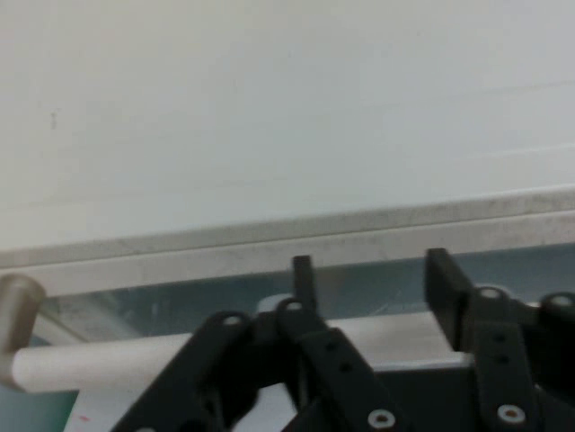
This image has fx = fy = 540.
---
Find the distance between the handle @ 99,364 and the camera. ~22.7 centimeters
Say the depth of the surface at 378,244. ~24.7 centimeters
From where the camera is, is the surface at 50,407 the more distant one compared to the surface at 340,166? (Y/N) Y
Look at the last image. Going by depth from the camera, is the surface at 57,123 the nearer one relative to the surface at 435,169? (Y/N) N
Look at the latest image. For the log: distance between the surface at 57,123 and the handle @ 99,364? ~12.2 centimeters
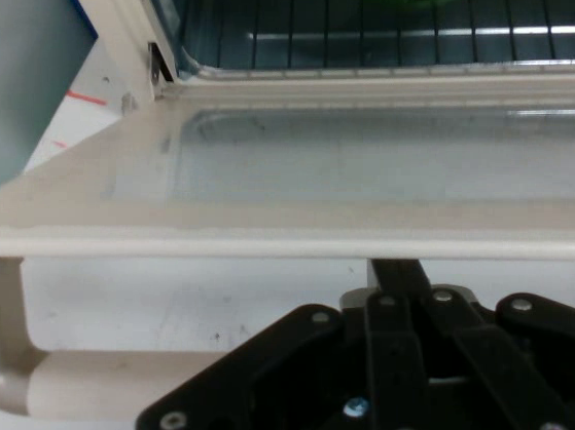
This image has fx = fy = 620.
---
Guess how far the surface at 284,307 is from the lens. ~38.3 centimeters
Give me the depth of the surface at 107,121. ~45.9 centimeters
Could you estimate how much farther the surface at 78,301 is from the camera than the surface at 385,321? ~26.1 centimeters
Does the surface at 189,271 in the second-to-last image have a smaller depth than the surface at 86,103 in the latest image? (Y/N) Y
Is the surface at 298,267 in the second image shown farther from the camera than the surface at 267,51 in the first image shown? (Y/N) Y
